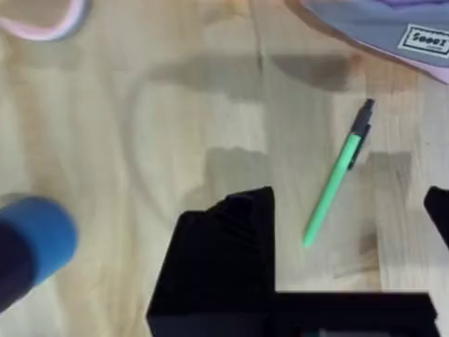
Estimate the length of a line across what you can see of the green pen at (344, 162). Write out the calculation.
Actual size: about 14.7 cm
Endpoints: (307, 246), (373, 100)
Size in the image = sqrt((373 - 307)^2 + (246 - 100)^2) = 160 px
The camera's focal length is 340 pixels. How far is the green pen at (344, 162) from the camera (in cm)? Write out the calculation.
Depth = focal length * actual size / size in the image = 340 * 14.7 / 160 = 31.2 cm
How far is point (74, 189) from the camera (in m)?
0.32
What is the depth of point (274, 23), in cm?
29.5
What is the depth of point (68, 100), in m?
0.31
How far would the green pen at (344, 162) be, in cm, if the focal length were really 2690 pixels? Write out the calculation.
Depth = focal length * actual size / size in the image = 2690 * 14.7 / 160 = 247.1 cm
